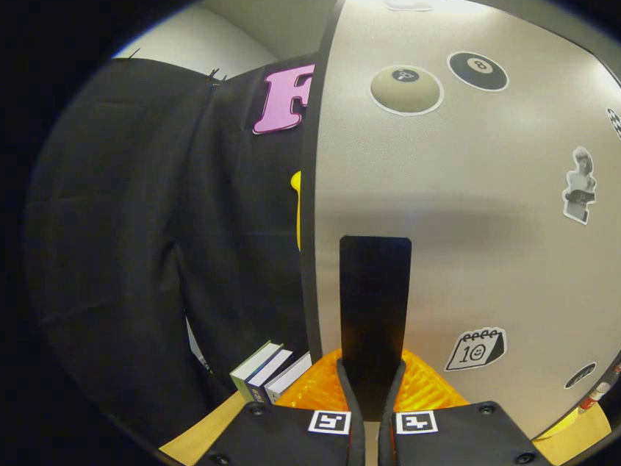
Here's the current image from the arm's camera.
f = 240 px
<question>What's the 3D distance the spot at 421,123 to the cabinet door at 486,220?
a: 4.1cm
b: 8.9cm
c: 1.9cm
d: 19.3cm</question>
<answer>b: 8.9cm</answer>
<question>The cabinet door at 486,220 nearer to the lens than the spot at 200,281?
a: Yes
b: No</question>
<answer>a: Yes</answer>
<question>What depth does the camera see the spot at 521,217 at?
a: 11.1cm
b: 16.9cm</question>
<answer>a: 11.1cm</answer>
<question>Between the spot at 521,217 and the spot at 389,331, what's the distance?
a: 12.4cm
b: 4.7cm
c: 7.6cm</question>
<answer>a: 12.4cm</answer>
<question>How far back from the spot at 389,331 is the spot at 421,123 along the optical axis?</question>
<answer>2.5cm</answer>
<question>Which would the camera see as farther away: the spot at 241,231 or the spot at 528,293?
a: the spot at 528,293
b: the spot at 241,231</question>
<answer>b: the spot at 241,231</answer>
